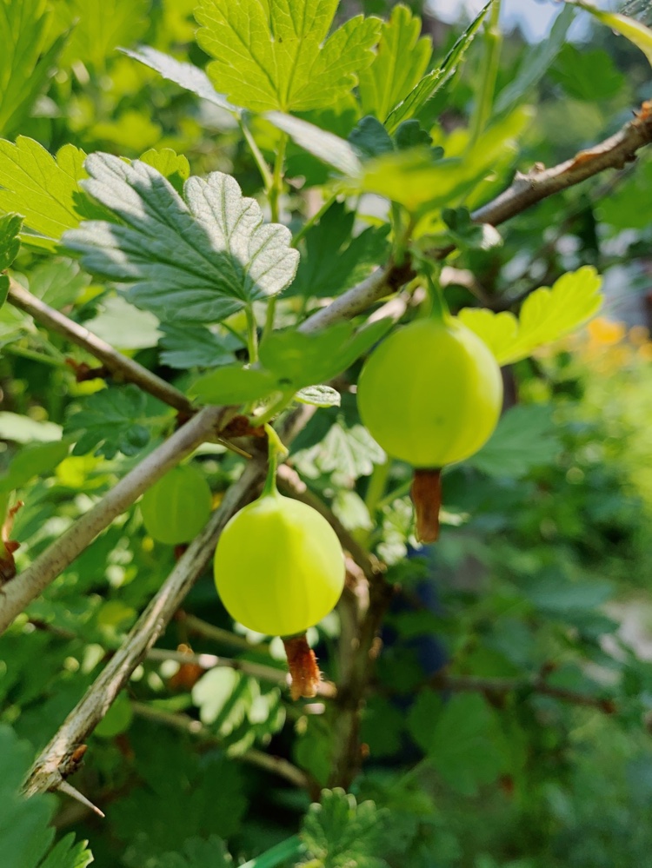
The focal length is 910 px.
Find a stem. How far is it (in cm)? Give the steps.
Location: (277, 179)
Edge pixels: (272, 221), (283, 133)
Size in pixels = √((283 − 272)² + (221 − 133)²) = 89 px
Actual size ≈ 1.3 cm
Distance = focal length × actual size ÷ size in pixels = 910 × 1.3 ÷ 89 = 13.3 cm
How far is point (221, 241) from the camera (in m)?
0.111
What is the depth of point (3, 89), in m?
0.131
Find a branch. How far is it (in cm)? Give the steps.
Location: (136, 643)
Edge pixels: (32, 794), (259, 463)
Size in pixels = √((259 − 32)² + (794 − 463)²) = 401 px
Actual size ≈ 5.0 cm
Distance = focal length × actual size ÷ size in pixels = 910 × 5.0 ÷ 401 = 11.3 cm
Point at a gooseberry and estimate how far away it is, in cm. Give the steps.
Location: (430, 401)
Edge pixels: (422, 540), (435, 306)
Size in pixels = √((435 − 422)² + (540 − 306)²) = 234 px
Actual size ≈ 2.5 cm
Distance = focal length × actual size ÷ size in pixels = 910 × 2.5 ÷ 234 = 9.7 cm
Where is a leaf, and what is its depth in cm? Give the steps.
Location: (182, 242)
Edge pixels: (84, 185), (289, 281)
Size in pixels = √((289 − 84)² + (281 − 185)²) = 226 px
Actual size ≈ 2.7 cm
Distance = focal length × actual size ÷ size in pixels = 910 × 2.7 ÷ 226 = 10.9 cm
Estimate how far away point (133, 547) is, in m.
0.178
